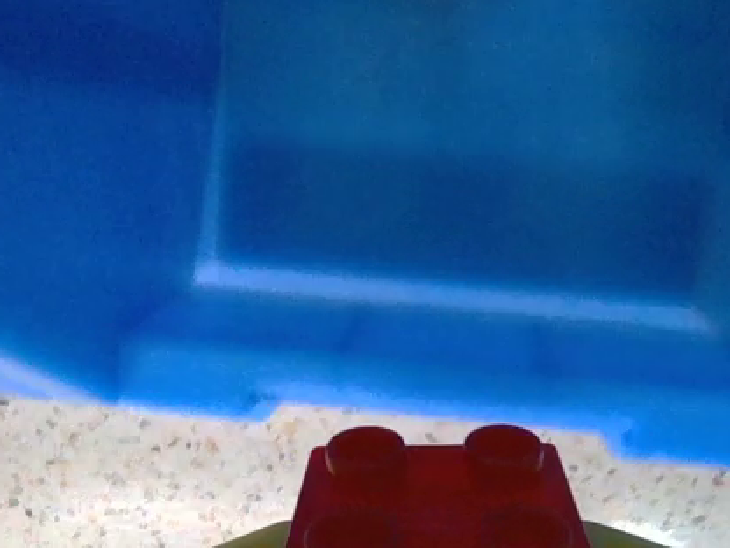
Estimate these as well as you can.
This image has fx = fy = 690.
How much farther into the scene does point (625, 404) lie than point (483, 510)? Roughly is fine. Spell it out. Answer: five centimetres
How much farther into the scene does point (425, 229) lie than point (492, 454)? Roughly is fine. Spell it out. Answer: ten centimetres
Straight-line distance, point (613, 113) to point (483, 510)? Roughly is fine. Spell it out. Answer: twelve centimetres
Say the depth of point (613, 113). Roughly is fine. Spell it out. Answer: seventeen centimetres
